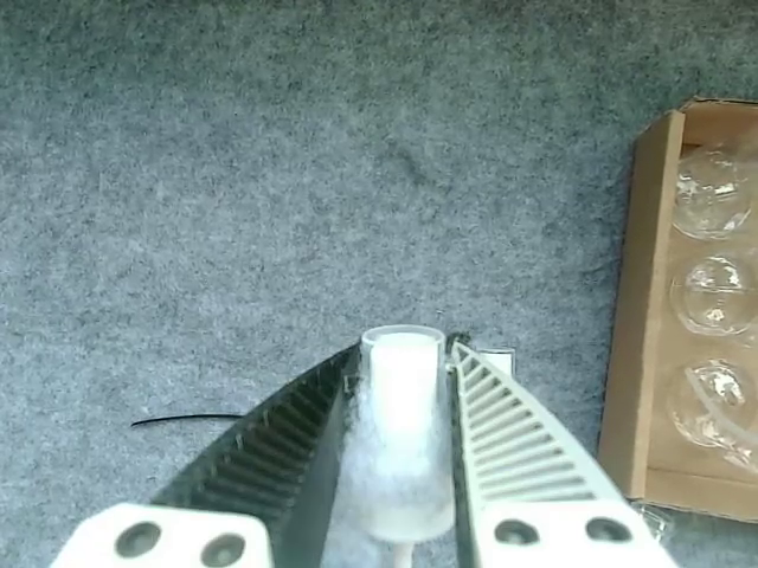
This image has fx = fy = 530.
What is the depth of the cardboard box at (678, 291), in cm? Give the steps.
Real size ~ 15.3 cm
Opposite edges: (678, 109), (678, 509)
Apparent size = 509 - 109 = 400 px
Depth = focal length * real size / apparent size = 530 * 15.3 / 400 = 20.3 cm
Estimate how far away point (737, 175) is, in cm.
23.5
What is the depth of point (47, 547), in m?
0.273
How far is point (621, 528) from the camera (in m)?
0.075
